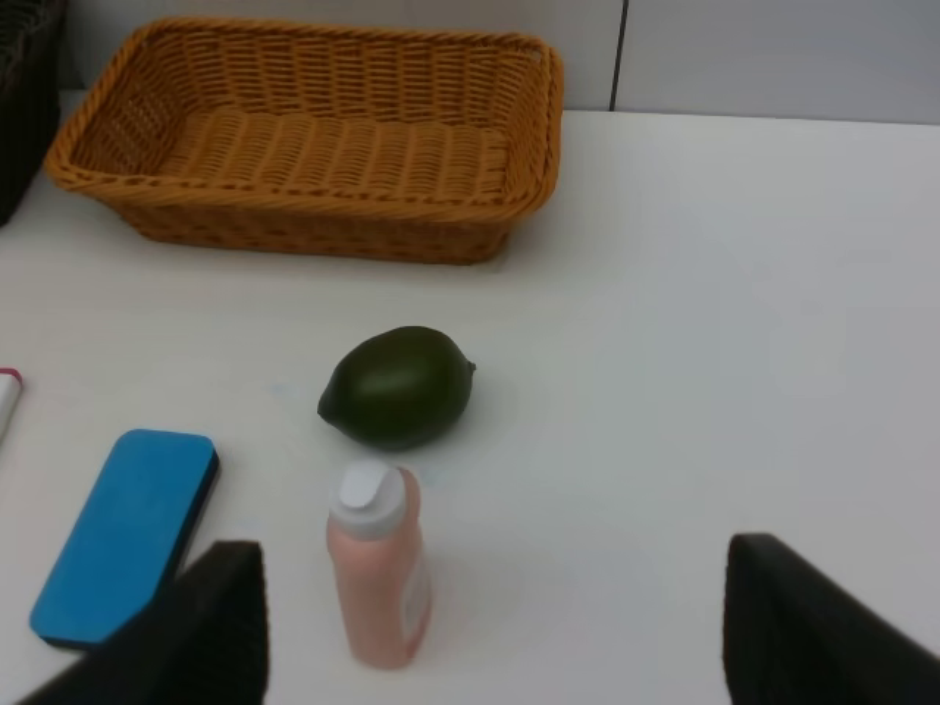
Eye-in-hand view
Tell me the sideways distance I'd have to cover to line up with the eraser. left by 15.6 cm
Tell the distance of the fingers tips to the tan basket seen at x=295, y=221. about 40.6 cm
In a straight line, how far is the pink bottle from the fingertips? about 19.9 cm
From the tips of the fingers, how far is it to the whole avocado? about 30.3 cm
